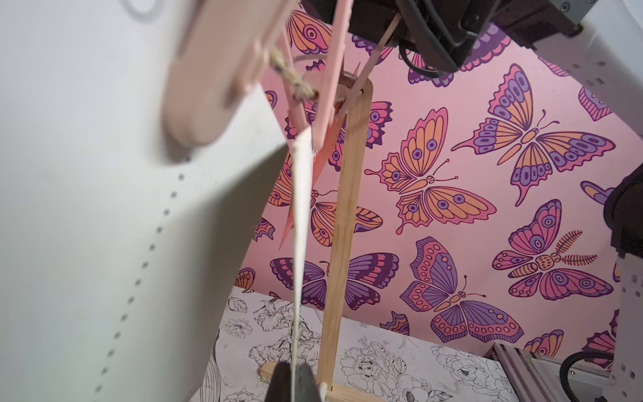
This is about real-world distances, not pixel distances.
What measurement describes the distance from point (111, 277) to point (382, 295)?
72.5 cm

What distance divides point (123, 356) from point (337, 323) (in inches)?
15.98

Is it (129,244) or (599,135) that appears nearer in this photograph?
(129,244)

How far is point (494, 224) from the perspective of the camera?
2.095 ft

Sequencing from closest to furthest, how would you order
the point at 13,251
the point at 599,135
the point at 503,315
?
the point at 13,251, the point at 599,135, the point at 503,315

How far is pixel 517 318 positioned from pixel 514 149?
348 millimetres

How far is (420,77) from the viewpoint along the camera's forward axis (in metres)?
0.609

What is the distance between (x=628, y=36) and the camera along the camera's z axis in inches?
9.99

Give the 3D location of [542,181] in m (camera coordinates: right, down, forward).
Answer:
(0.422, -0.033, 0.604)

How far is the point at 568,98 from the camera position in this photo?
57.0 centimetres

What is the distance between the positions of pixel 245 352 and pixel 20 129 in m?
0.590

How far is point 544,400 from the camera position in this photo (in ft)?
1.811

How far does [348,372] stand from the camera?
54.1 cm

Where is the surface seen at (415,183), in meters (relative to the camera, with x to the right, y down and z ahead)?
(0.199, -0.035, 0.654)

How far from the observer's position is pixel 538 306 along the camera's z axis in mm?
654

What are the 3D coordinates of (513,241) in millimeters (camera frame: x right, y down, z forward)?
(393, 80, 637)

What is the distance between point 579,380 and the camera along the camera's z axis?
61.6cm

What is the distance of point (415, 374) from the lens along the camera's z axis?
56.2 centimetres

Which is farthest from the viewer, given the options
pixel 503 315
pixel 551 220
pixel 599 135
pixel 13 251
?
pixel 503 315

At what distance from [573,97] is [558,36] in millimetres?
408

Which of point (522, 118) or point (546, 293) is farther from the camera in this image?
point (546, 293)

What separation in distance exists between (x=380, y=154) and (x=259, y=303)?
44.0 cm

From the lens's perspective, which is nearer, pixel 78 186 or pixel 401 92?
pixel 78 186
